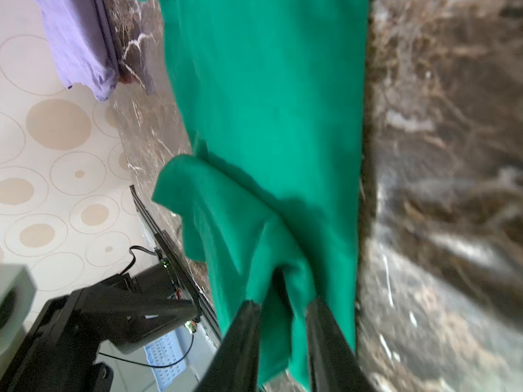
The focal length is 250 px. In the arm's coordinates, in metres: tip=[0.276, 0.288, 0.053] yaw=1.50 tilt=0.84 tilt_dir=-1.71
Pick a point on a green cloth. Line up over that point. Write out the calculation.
Green cloth: at (265, 19)
Spot straight below the gripper: (338, 265)
Offset right in the image ≈ -0.035 m
Offset up in the image ≈ 0.097 m
Image right, in the arm's axes = (cos(yaw), sin(yaw)) = (cos(1.50), sin(1.50)) = (0.071, 0.997)
Image up, in the arm's axes = (-sin(yaw), cos(yaw)) = (-0.997, 0.071)
Move = offset right × image right + offset up × image up = -0.035 × (0.071, 0.997) + 0.097 × (-0.997, 0.071) = (-0.099, -0.028) m
Target = tip + move = (0.276, 0.288) + (-0.099, -0.028) = (0.177, 0.260) m
Length of the move = √((-0.099)² + (-0.028)²) = 0.103 m
Lined up before moving (within 0.02 m)? 0.103 ≥ 0.02, so no
